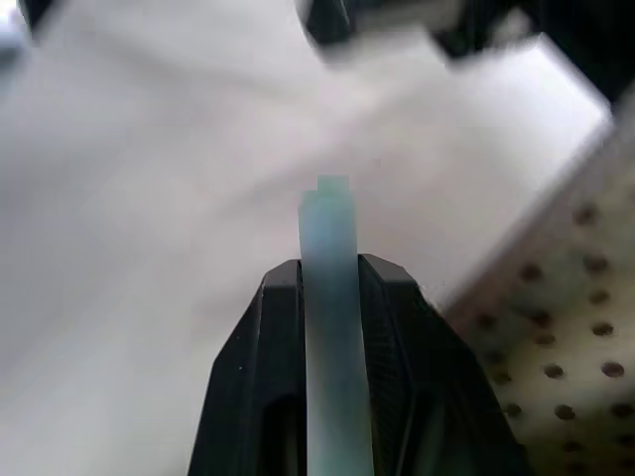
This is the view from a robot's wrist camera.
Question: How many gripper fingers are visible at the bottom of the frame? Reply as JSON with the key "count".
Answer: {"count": 2}

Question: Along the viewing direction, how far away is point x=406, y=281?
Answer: 80 millimeters.

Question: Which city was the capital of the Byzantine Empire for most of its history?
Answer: Constantinople

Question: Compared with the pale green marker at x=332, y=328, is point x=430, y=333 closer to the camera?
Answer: Yes.

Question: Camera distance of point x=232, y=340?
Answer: 67 millimeters.

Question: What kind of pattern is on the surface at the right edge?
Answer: It has a pattern of dark round spots on a pale background.

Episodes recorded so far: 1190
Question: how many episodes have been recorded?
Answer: 1190 episodes

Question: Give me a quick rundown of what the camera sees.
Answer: Dark gripper fingers come in from the bottom, with a pale blue-green stick-like object upright between them. Behind is a blurry whitish surface, with a spotted surface on the right and out-of-focus dark shapes near the top.

